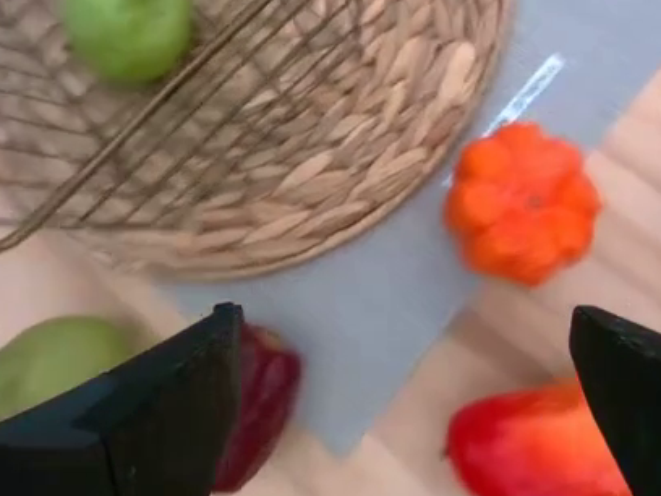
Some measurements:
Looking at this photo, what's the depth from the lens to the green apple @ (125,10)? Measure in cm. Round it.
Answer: 29
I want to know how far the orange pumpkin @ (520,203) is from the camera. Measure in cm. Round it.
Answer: 24
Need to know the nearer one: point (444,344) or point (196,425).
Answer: point (196,425)
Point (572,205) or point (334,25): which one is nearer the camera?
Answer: point (572,205)
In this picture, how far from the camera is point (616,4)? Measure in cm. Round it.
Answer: 29
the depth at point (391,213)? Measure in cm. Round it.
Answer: 31
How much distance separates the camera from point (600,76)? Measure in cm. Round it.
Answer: 29
